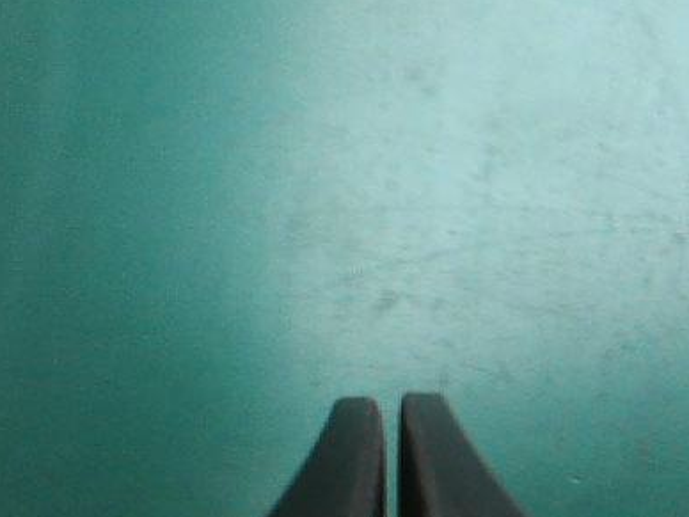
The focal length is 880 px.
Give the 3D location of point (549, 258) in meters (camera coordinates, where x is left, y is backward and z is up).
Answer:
(-0.073, -0.312, 0.000)

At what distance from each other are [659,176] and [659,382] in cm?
7.5

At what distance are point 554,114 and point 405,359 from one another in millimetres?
105

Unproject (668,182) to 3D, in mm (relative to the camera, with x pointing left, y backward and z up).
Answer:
(-119, -319, 28)

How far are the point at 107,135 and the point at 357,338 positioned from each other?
0.355ft

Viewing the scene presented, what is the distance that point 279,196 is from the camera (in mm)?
304

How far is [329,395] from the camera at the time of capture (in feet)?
0.979

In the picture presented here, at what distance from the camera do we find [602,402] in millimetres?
308

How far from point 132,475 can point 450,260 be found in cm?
12.7

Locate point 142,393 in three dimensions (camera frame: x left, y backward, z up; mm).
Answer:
(65, -290, -44)

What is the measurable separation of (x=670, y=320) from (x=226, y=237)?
16.1 centimetres

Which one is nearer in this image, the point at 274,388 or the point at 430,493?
the point at 430,493

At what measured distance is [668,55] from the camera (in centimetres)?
32.4

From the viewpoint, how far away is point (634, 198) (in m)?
0.317

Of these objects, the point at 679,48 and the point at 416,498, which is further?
the point at 679,48

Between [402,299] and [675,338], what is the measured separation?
0.101 m

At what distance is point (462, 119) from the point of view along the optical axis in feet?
1.029

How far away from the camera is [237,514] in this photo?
291 mm

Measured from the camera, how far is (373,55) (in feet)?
1.025

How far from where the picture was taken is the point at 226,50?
0.306 m
